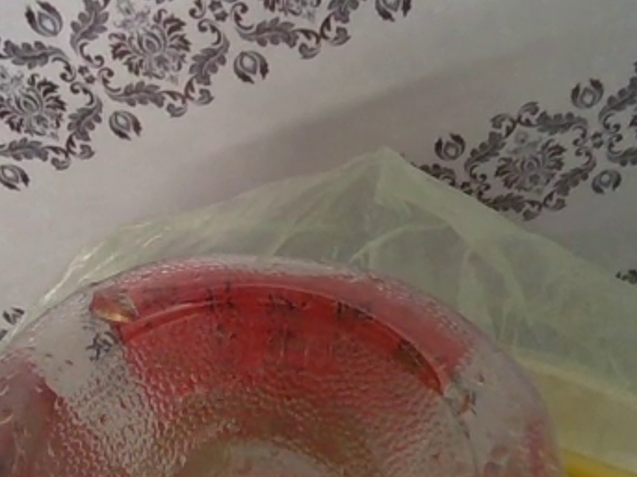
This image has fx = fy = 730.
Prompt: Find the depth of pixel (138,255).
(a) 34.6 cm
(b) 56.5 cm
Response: (a)

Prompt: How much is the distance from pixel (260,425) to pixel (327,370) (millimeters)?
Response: 10 mm

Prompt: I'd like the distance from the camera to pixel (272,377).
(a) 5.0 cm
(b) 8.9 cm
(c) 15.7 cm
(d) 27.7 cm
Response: (b)

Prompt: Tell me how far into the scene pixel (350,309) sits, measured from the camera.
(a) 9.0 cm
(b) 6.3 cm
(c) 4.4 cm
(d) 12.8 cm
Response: (a)

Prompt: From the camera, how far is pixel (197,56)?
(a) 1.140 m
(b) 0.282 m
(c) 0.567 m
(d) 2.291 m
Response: (b)

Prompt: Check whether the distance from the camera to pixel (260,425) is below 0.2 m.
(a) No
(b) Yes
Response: (b)

